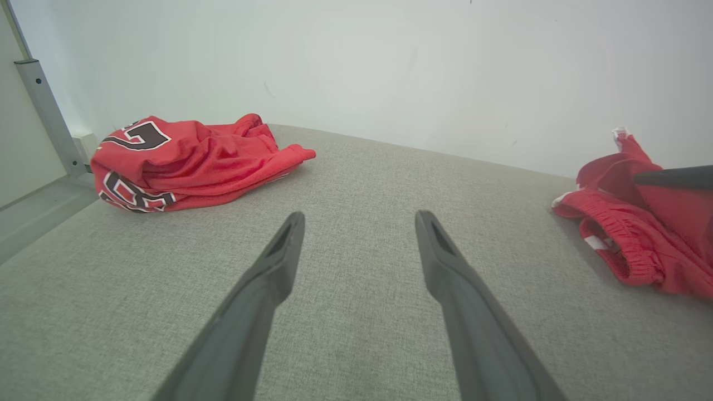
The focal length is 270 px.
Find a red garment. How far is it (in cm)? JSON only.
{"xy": [169, 166], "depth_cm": 24.1}
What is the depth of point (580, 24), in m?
0.474
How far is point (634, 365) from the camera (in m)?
0.186
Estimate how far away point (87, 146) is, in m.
0.766
